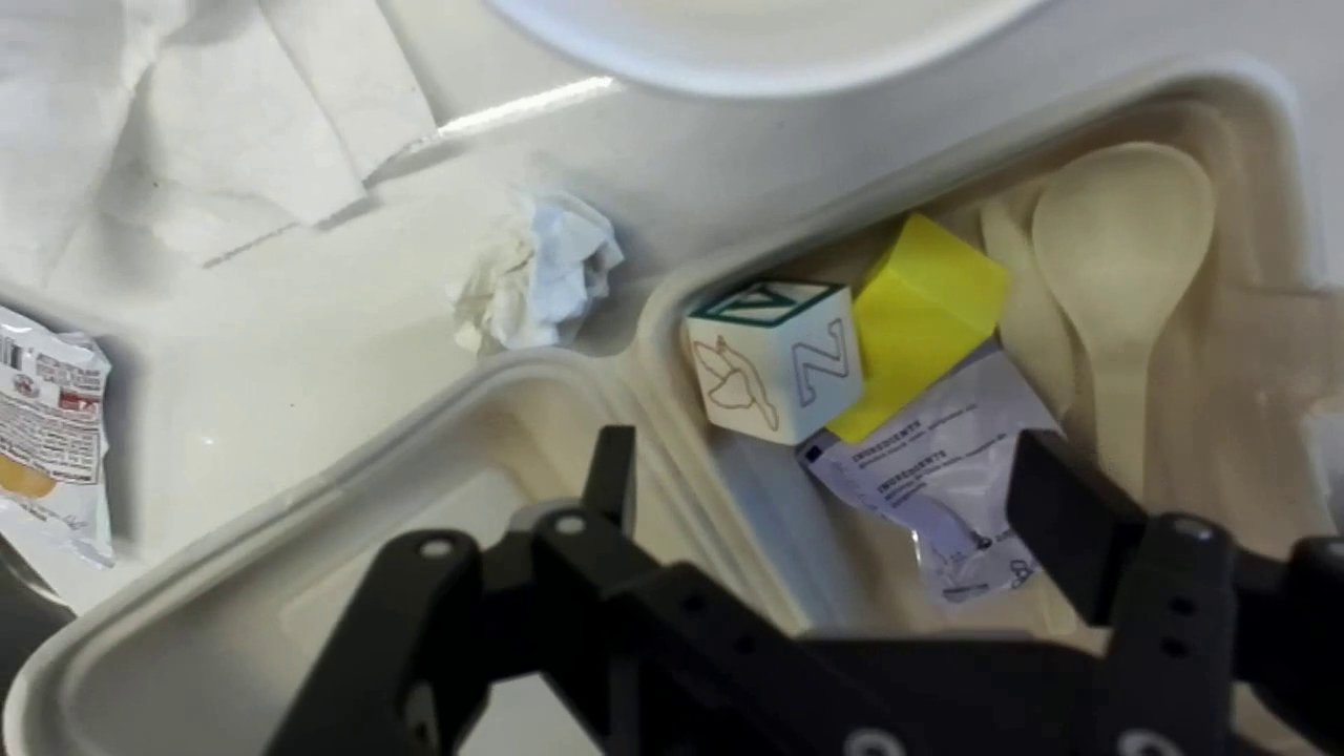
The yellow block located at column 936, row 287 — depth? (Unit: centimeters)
Somewhere near 18.2 centimeters.

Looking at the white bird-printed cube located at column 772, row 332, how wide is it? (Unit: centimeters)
The white bird-printed cube located at column 772, row 332: about 4.0 centimeters.

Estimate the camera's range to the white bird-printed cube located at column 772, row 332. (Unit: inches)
The depth is 6.8 inches.

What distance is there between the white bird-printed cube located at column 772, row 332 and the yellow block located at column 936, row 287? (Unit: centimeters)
Best guess: 4.3 centimeters.

